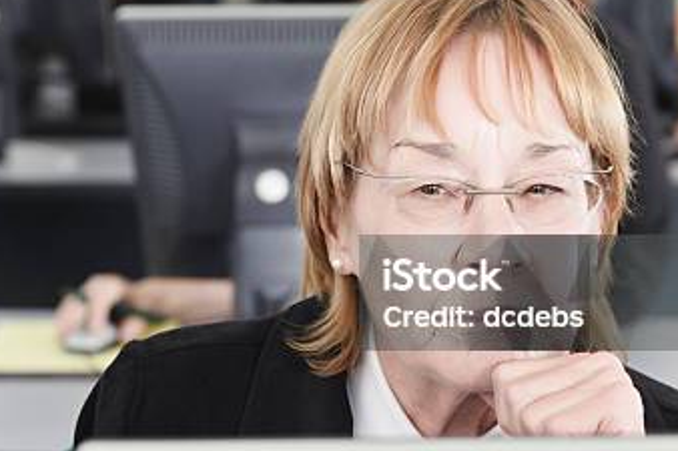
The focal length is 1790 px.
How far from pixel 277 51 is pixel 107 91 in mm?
2023

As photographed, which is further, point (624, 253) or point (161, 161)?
point (161, 161)

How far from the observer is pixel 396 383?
1104 mm

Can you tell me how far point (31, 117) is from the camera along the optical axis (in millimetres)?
3858

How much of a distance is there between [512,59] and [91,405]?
37 centimetres

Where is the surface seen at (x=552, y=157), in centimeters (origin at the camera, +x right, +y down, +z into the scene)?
(13, -4, 109)

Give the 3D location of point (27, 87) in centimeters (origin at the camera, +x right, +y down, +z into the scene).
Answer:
(-67, -30, 382)

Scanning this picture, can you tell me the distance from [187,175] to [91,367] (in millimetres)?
278

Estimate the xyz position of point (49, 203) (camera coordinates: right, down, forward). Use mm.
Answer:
(-572, -43, 3510)

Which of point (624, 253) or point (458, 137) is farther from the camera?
point (458, 137)

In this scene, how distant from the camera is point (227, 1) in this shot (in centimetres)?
701

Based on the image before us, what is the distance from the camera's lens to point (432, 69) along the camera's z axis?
1.13 meters

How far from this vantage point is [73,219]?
3.52m

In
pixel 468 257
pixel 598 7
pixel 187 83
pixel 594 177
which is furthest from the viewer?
pixel 598 7

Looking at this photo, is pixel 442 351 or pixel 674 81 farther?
pixel 674 81

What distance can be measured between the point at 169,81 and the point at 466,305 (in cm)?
125

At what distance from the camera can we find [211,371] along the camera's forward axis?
1193mm

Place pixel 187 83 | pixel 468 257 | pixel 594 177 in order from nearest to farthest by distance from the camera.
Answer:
pixel 468 257, pixel 594 177, pixel 187 83

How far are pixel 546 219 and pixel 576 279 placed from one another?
222 millimetres

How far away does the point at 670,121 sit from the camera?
364 cm

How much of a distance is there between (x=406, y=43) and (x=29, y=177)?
2.30 metres

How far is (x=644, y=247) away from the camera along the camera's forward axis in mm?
848

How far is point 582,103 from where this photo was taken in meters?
1.14
